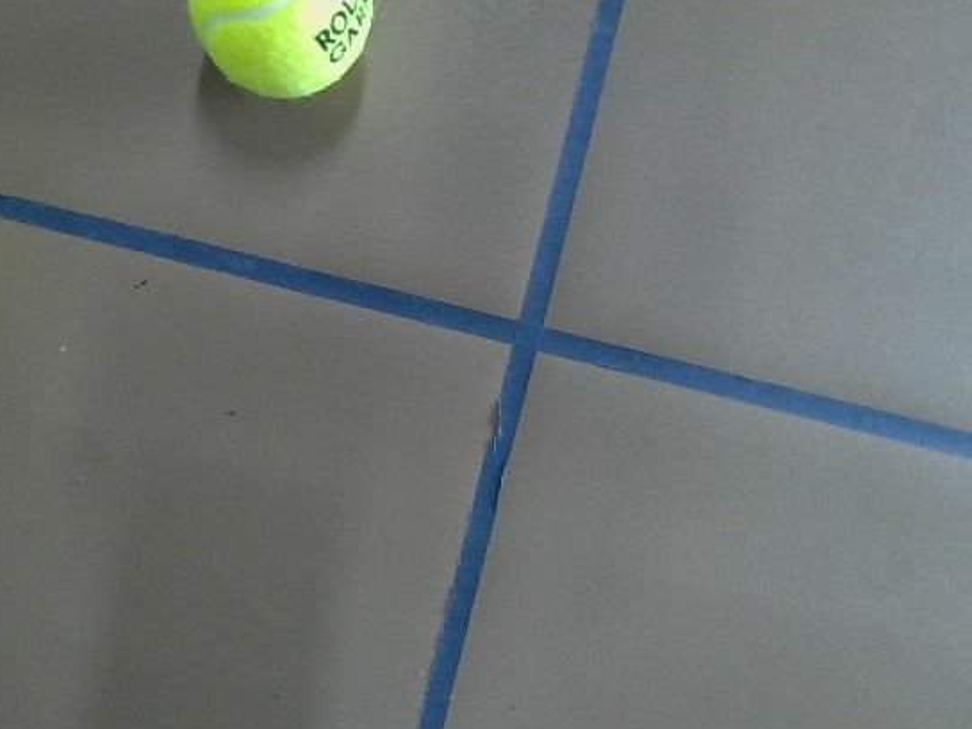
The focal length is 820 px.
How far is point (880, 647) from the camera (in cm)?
33.1
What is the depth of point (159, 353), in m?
0.34
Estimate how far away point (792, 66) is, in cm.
33.9
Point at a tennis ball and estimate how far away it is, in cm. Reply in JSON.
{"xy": [280, 8], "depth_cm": 28.0}
